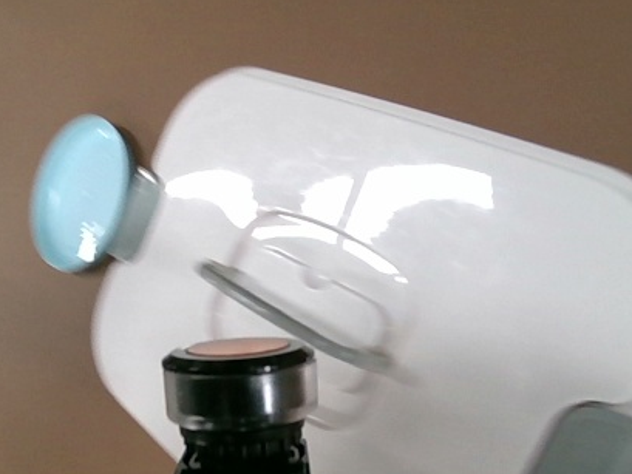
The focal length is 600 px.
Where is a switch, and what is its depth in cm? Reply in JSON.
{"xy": [241, 399], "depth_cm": 12.3}
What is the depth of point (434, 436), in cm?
26.5
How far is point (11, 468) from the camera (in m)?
0.733
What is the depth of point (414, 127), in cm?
29.0
